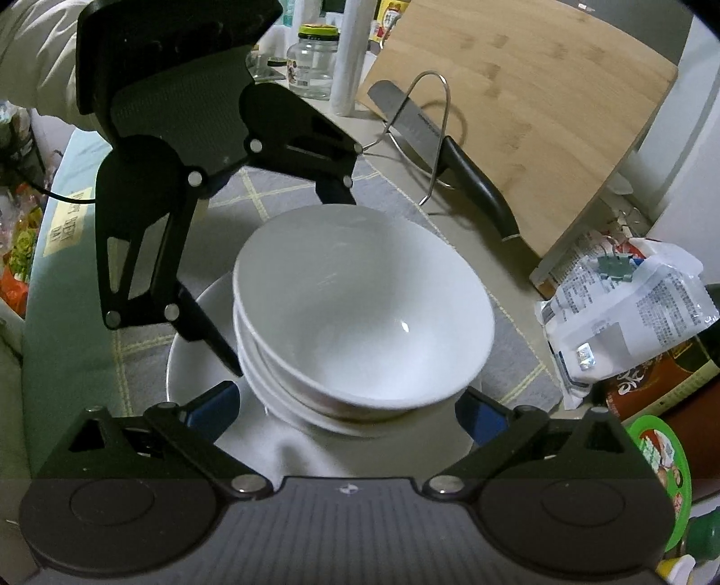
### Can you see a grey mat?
Yep

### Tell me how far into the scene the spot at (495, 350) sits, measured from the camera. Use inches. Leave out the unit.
10.2

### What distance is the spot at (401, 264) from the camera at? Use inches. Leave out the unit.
5.9

